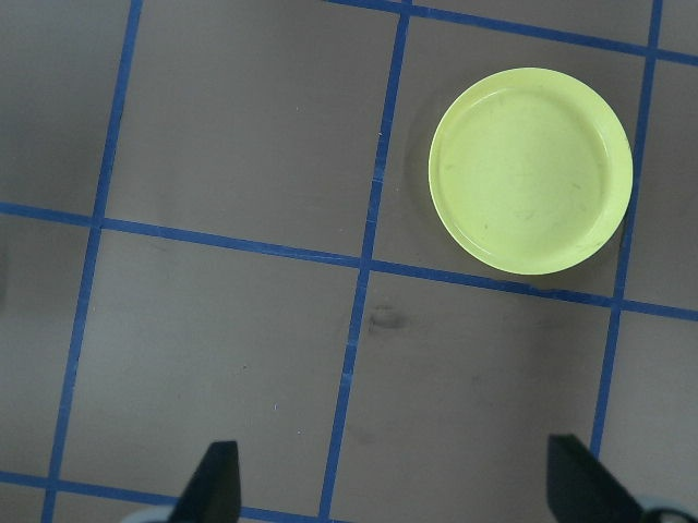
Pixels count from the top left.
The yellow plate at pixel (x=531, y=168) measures 18 cm across.
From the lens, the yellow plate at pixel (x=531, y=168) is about 46 cm away.
